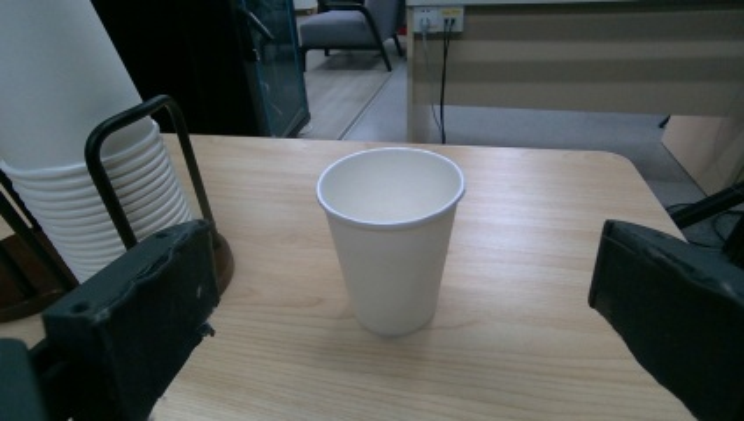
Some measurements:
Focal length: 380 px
**Question:** Locate a lone cup and estimate the distance from the camera (inches).
**Answer:** (392,237), 6.7 inches

